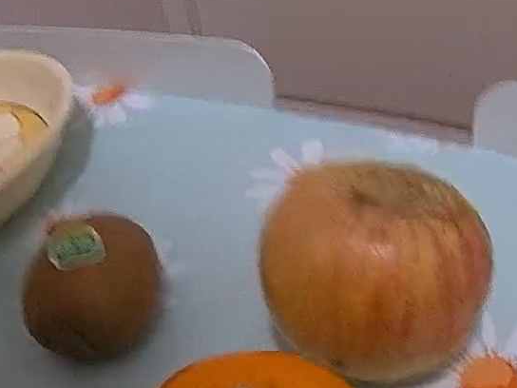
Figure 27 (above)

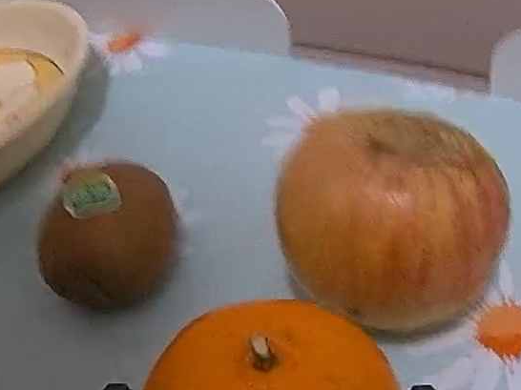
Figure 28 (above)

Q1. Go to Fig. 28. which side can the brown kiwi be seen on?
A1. left

